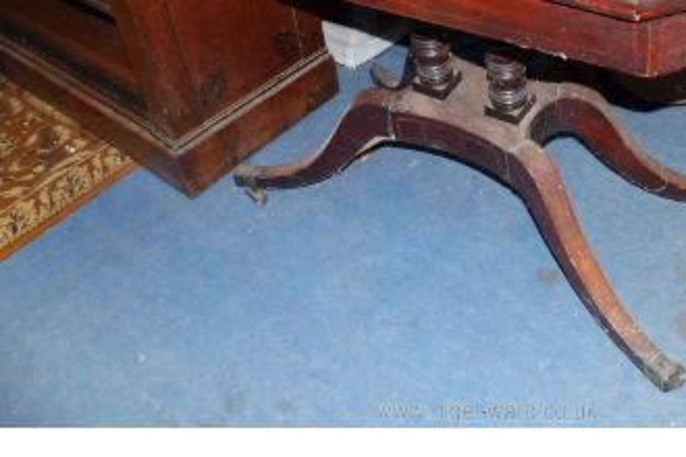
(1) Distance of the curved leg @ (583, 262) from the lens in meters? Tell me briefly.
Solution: The camera is separated from the curved leg @ (583, 262) by 1.77m.
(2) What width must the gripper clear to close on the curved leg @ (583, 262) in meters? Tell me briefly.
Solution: Width-wise, the curved leg @ (583, 262) comes in at 0.05m.
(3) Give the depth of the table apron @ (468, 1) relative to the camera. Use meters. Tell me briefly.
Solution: The distance between the lens and the table apron @ (468, 1) is 1.44m.
